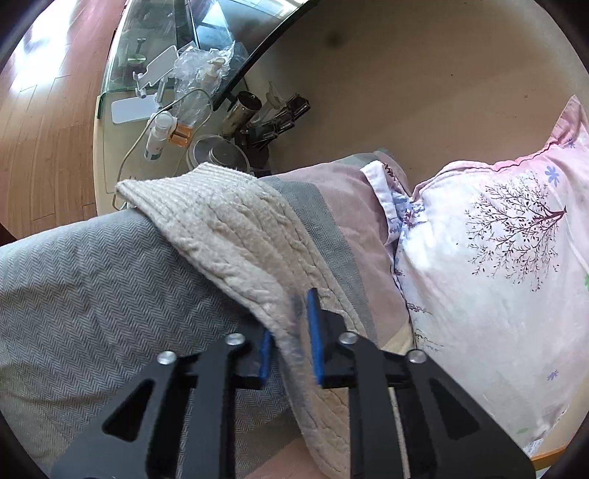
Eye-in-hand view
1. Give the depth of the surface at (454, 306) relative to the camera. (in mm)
~197 millimeters
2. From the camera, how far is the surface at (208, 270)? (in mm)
~89 millimeters
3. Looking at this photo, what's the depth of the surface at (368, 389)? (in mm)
~52 millimeters
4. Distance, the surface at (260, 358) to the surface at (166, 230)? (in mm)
~64 millimeters
